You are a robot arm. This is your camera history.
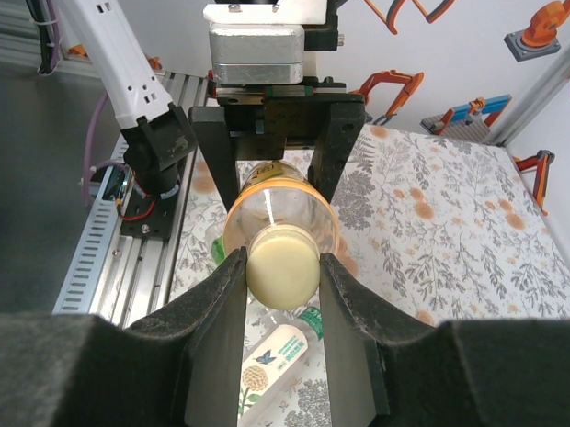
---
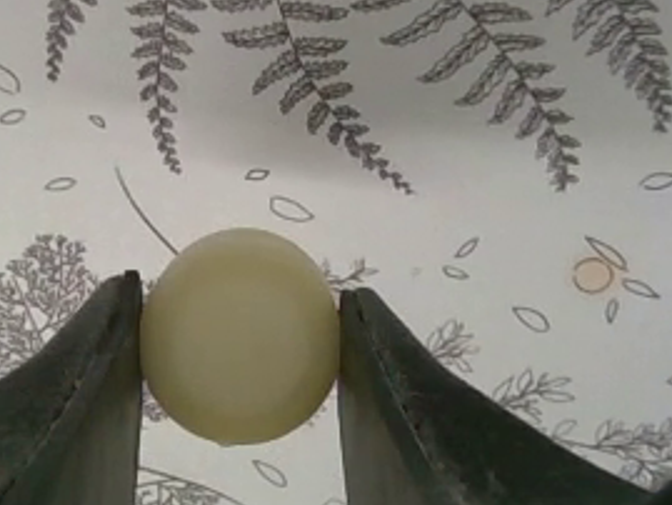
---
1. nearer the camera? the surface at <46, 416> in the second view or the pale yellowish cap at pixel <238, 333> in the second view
The surface at <46, 416> in the second view.
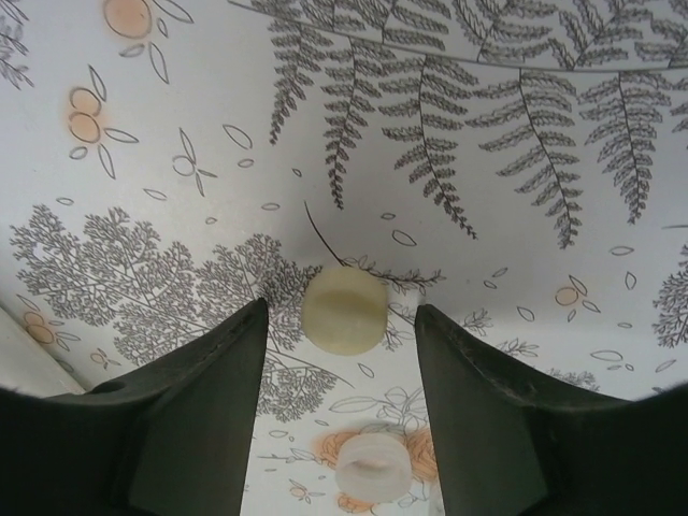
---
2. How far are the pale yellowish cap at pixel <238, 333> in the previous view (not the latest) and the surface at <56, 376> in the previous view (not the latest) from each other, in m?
0.04 metres.
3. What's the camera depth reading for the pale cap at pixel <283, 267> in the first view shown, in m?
0.14 metres.
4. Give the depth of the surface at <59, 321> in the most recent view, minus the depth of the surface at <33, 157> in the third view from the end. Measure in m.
-0.40 metres.
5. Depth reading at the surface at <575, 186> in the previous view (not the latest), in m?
0.18 metres.
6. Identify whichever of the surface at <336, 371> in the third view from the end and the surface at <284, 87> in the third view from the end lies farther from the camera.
The surface at <284, 87> in the third view from the end.
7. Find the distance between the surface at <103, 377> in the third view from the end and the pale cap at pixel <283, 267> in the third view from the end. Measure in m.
0.10 metres.
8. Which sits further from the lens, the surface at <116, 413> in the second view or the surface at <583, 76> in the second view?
The surface at <583, 76> in the second view.
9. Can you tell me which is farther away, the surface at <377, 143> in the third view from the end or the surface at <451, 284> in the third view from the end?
The surface at <377, 143> in the third view from the end.
